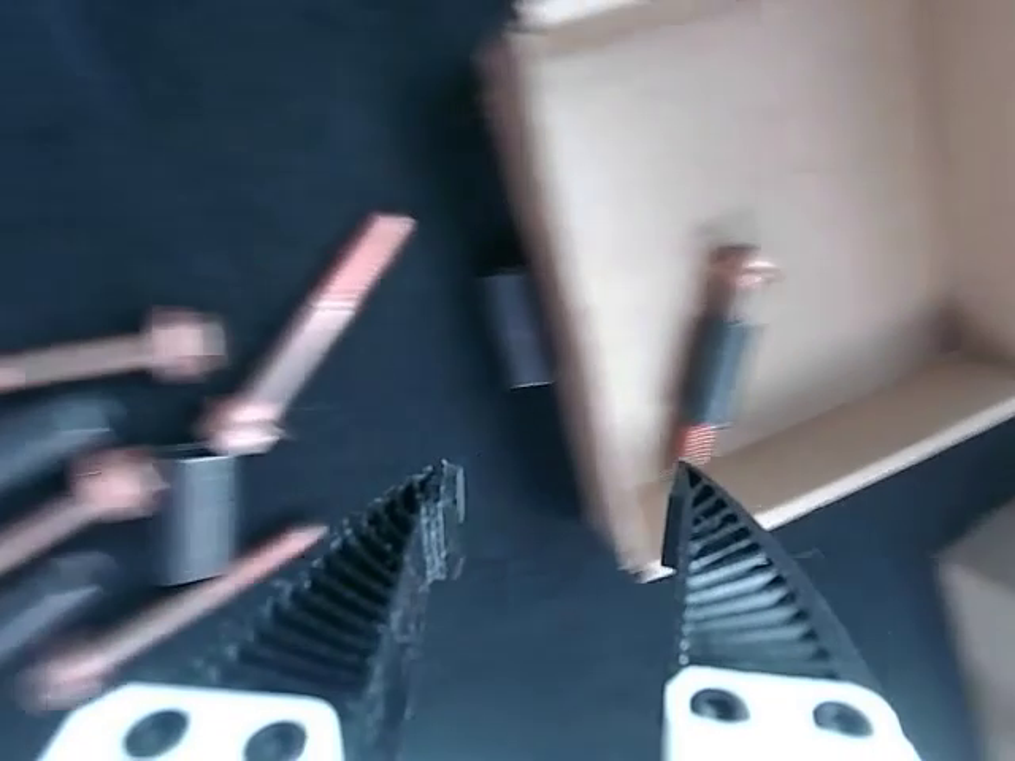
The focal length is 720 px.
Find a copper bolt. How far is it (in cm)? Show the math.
Pixel: (238, 427)
Edge pixels: (220, 452), (413, 221)
Size in the image = sqrt((413 - 220)^2 + (452 - 221)^2) = 301 px
Physical size: about 8.5 cm
Distance from the camera = focal length * physical size / size in the image = 720 * 8.5 / 301 = 20.3 cm
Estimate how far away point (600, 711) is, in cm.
26.2
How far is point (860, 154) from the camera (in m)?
0.24
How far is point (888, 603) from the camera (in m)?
0.29
